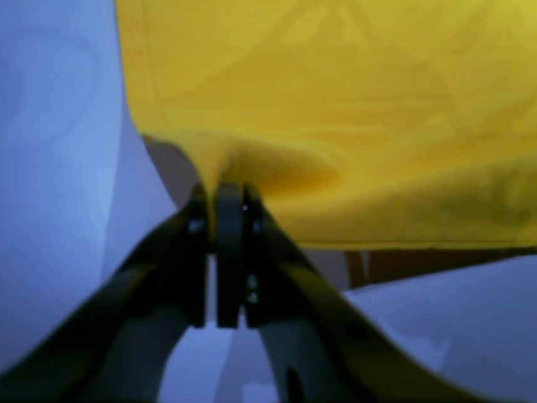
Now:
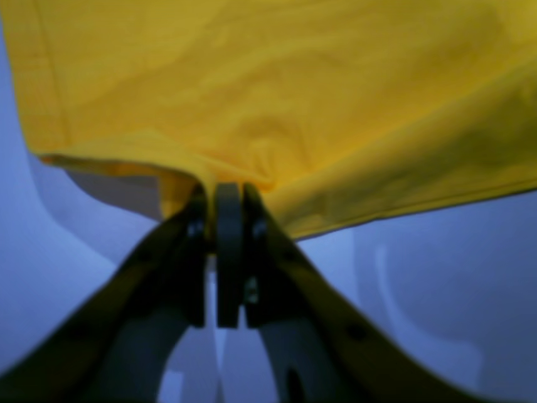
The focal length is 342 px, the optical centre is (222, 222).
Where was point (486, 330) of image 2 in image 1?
[467, 358]
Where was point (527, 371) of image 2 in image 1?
[496, 394]
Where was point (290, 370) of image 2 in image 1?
on the gripper
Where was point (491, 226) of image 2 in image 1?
[475, 282]
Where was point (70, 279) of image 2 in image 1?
hidden
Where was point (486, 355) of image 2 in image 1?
[466, 378]
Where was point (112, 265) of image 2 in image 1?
hidden
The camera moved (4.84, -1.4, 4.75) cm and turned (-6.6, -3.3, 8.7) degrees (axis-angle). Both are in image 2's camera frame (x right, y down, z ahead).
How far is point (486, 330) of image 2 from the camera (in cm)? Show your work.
In image 1: (467, 358)
Lens distortion: small
Without the rotation = (467, 358) rotated by (6.6, 3.3, -8.7) degrees = (505, 279)
Shift in y = 279 - 330 = -51 px
Pixels from centre = 279 - 222 = 57 px
Depth = (focal length * move down - pixels from centre * move ahead) / shift = (342 * (-1.4) - 57 * 4.75) / (-51) = (-478.8 - 270.75) / (-51) = -749.55 / (-51) = 14.7 cm
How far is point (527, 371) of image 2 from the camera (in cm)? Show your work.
In image 1: (496, 394)
Lens distortion: too large to triangulate
Estimated depth ≈ 14.7 cm
